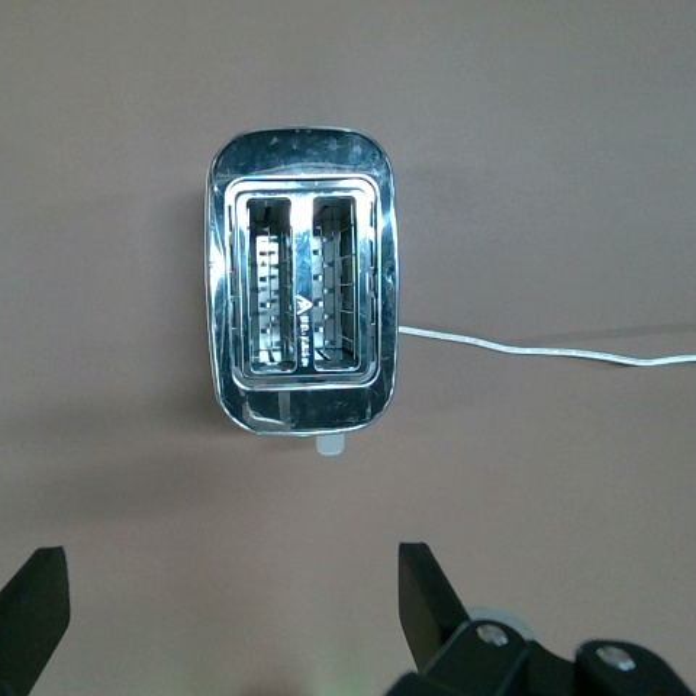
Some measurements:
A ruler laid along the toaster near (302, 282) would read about 24.6 cm.
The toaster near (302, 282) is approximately 15.4 cm in width.
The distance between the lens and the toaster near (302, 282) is 45.3 cm.
